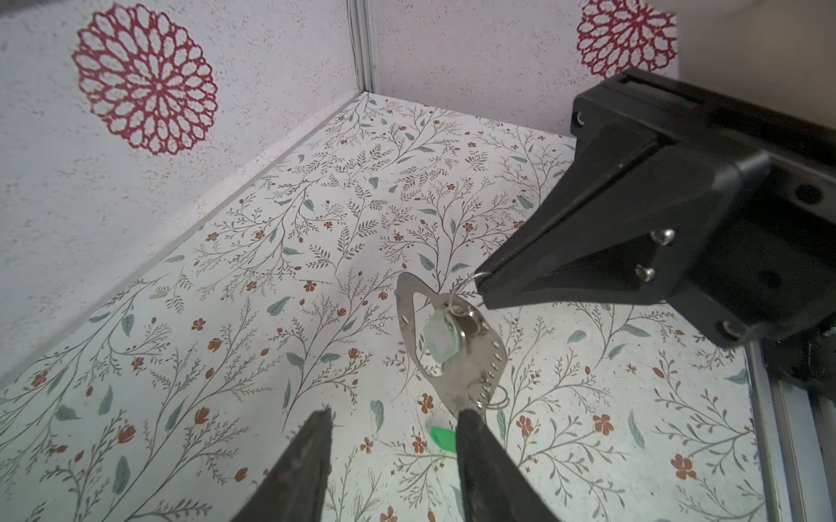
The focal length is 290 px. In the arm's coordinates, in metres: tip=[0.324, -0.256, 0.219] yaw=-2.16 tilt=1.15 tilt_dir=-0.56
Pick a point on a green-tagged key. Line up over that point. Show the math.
Green-tagged key: pixel (443, 438)
Going straight down, the gripper lands at: (407, 482)
Error right in the picture ≈ 0.035 m
Error up in the picture ≈ 0.032 m
Picture right, in the arm's axes = (cos(yaw), sin(yaw)) = (cos(-2.16), sin(-2.16)) = (-0.556, -0.831)
Picture up, in the arm's axes = (-sin(yaw), cos(yaw)) = (0.831, -0.556)
Move = error right · picture right + error up · picture up = 0.035 · (-0.556, -0.831) + 0.032 · (0.831, -0.556) = (0.007, -0.047) m
Target = tip + move = (0.324, -0.256) + (0.007, -0.047) = (0.331, -0.303) m
Length of the move = √(0.007² + (-0.047)²) = 0.048 m
Already lined up (within 0.02 m)? 0.048 ≥ 0.02, so no
